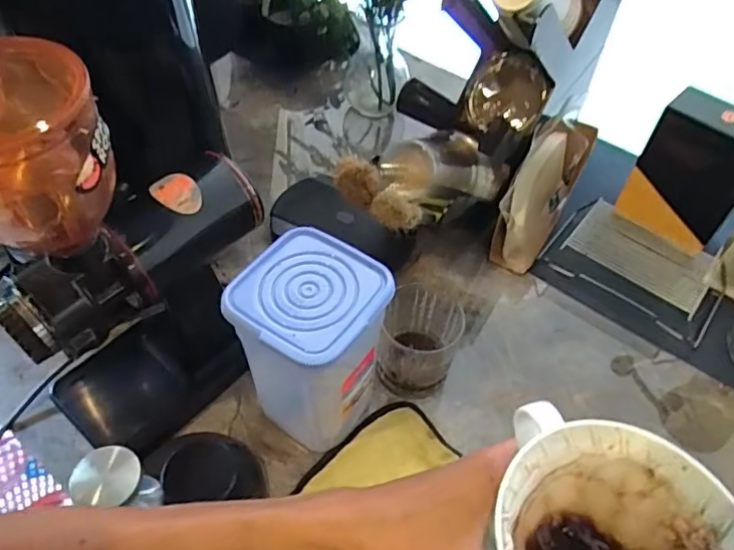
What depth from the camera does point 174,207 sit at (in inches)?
17.97

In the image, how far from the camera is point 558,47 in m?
0.637

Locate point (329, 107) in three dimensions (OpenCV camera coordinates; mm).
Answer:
(-67, -301, 1041)

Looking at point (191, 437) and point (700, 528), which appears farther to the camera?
point (191, 437)

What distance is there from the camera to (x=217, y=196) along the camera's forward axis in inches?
19.24

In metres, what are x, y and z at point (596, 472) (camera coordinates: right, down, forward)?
(0.112, 0.096, 0.283)

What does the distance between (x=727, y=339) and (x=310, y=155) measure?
0.720 m

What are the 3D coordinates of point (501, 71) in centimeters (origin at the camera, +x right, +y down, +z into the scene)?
(16.2, -24.4, 69.4)

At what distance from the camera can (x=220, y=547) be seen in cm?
31.5

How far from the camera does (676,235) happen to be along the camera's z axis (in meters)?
0.715

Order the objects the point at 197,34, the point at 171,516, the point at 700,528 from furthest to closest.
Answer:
the point at 197,34, the point at 171,516, the point at 700,528

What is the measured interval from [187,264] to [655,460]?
37.3 cm

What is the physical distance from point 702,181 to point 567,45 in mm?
217

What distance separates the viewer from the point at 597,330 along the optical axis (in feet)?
2.229

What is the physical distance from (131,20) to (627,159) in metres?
0.661

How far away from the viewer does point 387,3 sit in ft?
2.477

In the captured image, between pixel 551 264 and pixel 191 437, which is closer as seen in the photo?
pixel 191 437

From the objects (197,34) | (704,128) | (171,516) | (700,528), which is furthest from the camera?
(197,34)

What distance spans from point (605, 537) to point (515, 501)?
0.229 ft

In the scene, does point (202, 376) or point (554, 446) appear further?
point (202, 376)

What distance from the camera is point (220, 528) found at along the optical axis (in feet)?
1.037

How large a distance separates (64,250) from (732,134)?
64.7 cm

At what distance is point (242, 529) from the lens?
314 mm
